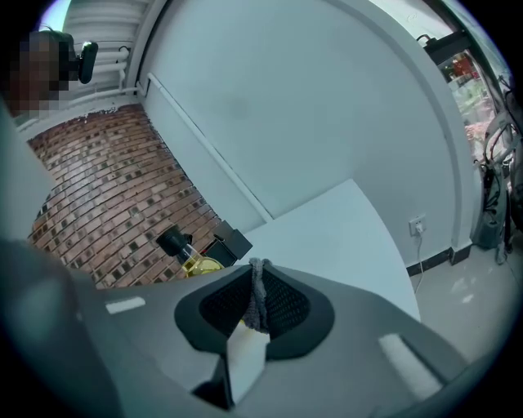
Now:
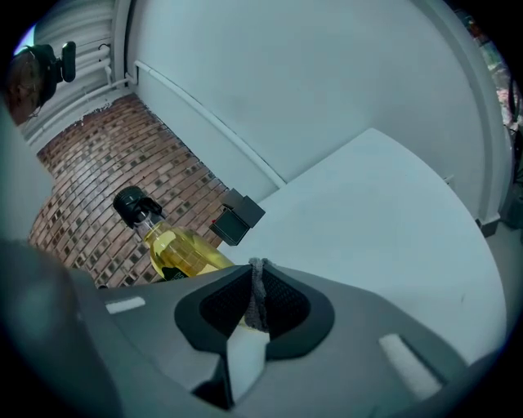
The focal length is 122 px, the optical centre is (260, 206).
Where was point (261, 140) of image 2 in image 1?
[254, 179]
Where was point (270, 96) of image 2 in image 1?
[267, 143]
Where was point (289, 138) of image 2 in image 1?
[279, 181]
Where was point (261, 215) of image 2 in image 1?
[248, 248]
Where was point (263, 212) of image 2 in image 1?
[250, 246]
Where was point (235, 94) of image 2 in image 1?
[236, 134]
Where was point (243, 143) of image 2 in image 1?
[238, 178]
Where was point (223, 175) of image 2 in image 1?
[213, 203]
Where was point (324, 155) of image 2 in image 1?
[308, 198]
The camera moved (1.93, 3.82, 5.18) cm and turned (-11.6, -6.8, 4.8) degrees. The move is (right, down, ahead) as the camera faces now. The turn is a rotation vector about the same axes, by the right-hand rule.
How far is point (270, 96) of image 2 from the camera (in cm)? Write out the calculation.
Same point in image 1: (267, 143)
Lens distortion: too large to triangulate
Estimated depth: about 34.9 cm
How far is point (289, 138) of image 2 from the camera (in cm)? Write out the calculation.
Same point in image 1: (279, 181)
Lens distortion: too large to triangulate
Estimated depth: about 43.1 cm
